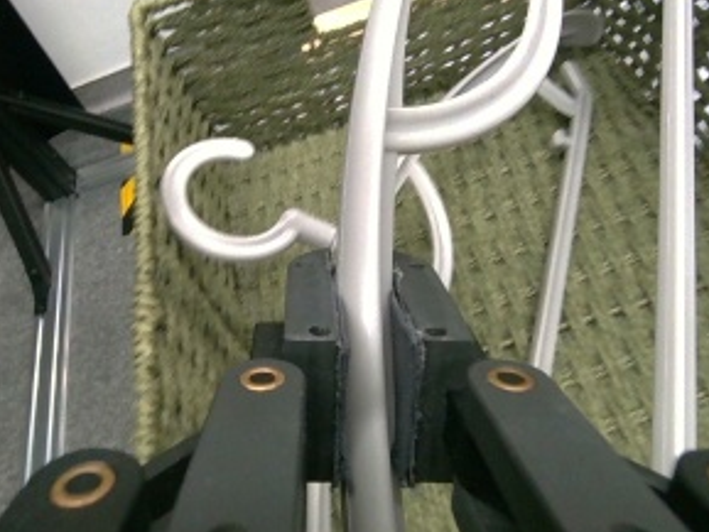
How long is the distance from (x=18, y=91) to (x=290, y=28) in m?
1.06

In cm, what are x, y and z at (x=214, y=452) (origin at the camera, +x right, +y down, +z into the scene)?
(-1.6, 2.1, 6.0)

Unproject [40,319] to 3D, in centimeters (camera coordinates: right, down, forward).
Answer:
(-65.8, 11.3, 105.4)

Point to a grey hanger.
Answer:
(371,214)

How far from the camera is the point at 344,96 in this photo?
33.7cm

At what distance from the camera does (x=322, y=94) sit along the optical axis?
13.08 inches

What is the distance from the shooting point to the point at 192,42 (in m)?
0.29

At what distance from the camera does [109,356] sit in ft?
3.27

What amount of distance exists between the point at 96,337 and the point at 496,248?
37.65 inches

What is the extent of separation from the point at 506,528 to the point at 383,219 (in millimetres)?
55

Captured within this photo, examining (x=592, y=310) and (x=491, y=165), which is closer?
(x=592, y=310)

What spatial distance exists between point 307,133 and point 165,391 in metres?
0.23

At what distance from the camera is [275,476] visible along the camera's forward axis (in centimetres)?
5.6

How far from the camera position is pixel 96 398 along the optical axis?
954mm

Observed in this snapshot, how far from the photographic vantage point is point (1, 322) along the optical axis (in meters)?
1.07

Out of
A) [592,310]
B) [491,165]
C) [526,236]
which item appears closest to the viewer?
[592,310]

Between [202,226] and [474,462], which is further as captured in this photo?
[202,226]

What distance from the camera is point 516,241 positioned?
11.32 inches
